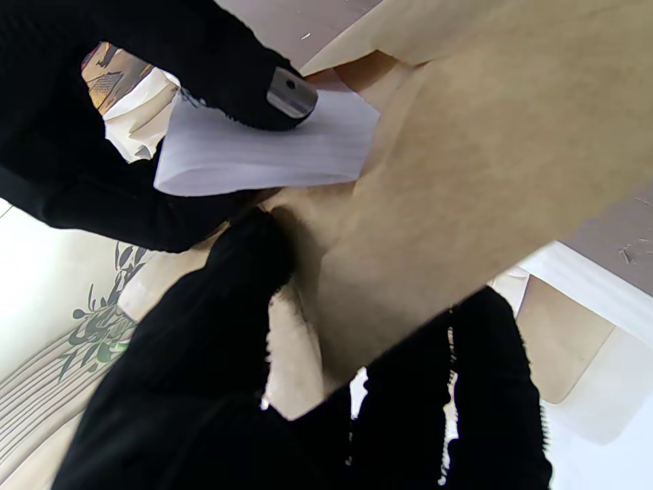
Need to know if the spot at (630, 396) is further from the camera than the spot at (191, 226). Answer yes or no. Yes
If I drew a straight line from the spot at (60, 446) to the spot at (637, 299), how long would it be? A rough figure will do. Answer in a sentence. The distance separating the spot at (60, 446) and the spot at (637, 299) is roughly 30 inches.
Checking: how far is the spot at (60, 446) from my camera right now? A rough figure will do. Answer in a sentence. The spot at (60, 446) is at a depth of 20 inches.
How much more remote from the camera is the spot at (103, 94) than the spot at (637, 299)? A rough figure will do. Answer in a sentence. From the viewpoint, the spot at (103, 94) is farther than the spot at (637, 299) by approximately 63 inches.
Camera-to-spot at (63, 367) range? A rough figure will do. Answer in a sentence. Measured from the camera, the spot at (63, 367) is 24 inches away.
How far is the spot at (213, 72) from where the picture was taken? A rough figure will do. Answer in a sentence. The camera is separated from the spot at (213, 72) by 4 inches.
